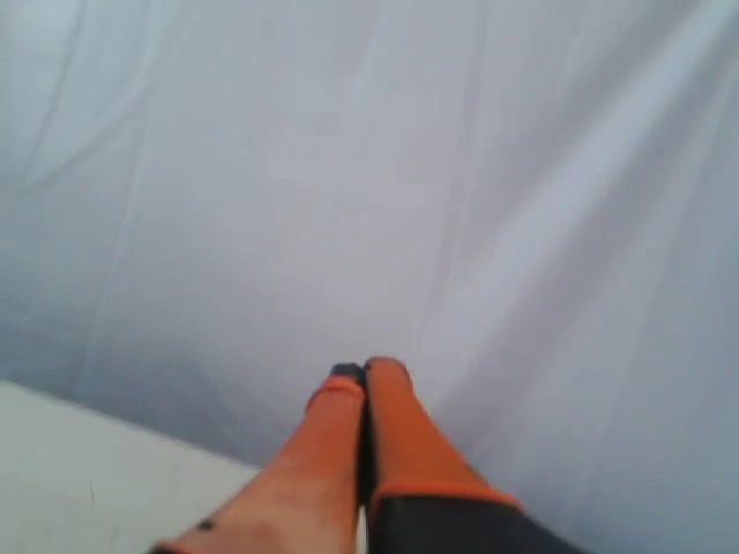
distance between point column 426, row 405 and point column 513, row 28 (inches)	22
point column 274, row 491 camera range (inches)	3
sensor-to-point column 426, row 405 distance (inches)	35
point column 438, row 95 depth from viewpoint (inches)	31
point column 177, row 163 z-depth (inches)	32
